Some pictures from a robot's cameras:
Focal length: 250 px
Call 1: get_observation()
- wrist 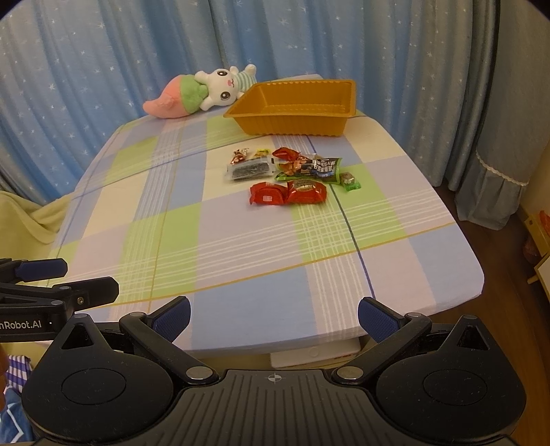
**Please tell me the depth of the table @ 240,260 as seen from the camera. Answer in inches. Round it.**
I'd say 14 inches.

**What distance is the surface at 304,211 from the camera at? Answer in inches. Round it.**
15 inches.

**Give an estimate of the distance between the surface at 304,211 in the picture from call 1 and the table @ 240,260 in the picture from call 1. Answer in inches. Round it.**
They're about 5 inches apart.

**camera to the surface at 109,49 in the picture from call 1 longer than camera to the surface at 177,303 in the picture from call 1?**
Yep.

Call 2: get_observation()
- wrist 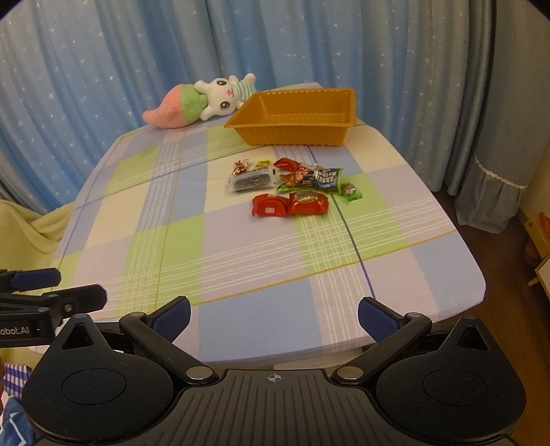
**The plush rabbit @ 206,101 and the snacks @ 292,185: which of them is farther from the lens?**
The farther one is the plush rabbit.

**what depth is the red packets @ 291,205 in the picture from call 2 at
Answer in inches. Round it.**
It's roughly 15 inches from the lens.

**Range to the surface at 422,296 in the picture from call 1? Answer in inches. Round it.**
I'd say 11 inches.

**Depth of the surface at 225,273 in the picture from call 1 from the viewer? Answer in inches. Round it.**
The camera is 13 inches from the surface at 225,273 in the picture from call 1.

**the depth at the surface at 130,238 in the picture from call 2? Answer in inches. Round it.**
The surface at 130,238 in the picture from call 2 sits about 17 inches away.

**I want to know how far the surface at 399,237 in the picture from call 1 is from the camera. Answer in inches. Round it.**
13 inches or so.

